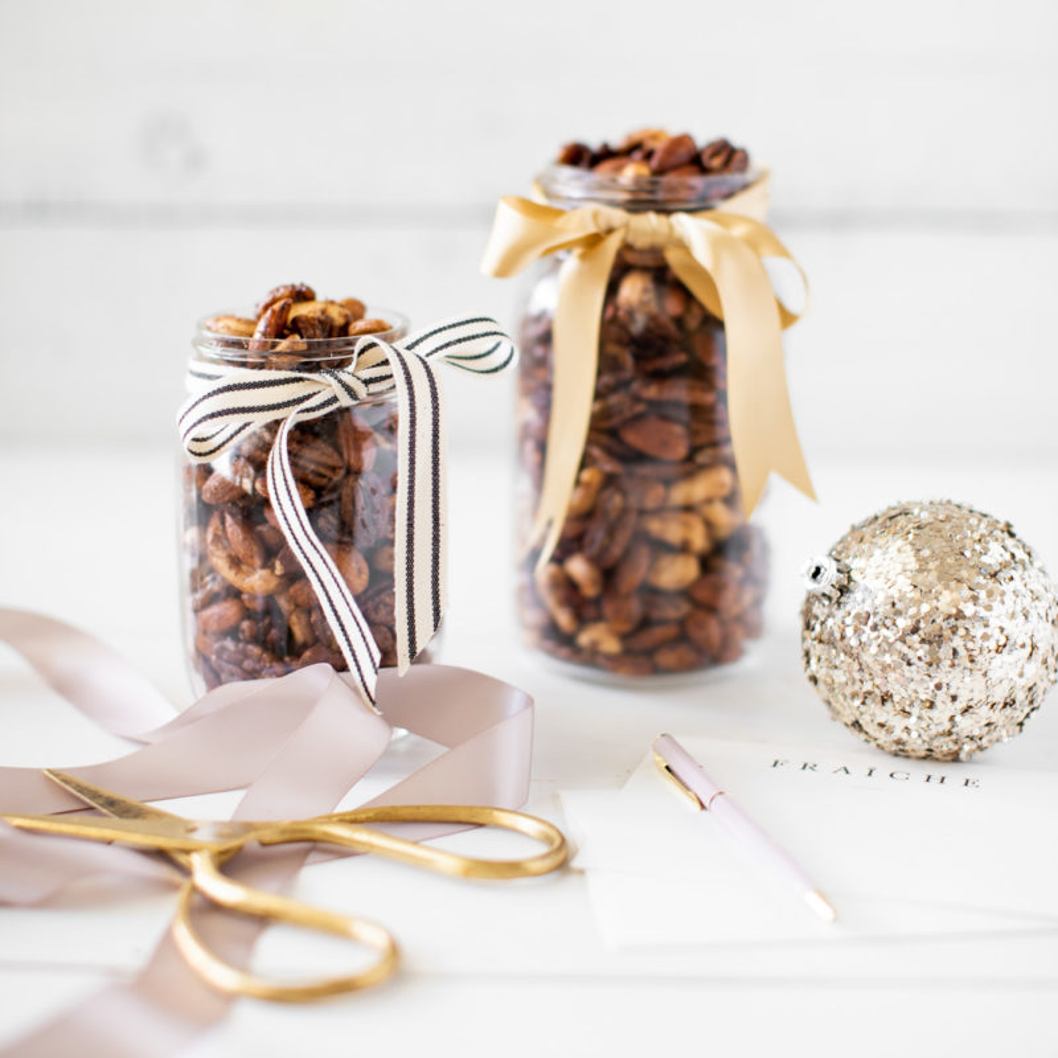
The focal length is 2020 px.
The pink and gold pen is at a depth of 0.58m.
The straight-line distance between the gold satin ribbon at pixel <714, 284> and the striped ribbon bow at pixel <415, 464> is 0.13m.
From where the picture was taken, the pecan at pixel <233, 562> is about 0.62m away.
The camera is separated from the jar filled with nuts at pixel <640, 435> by 0.68m.
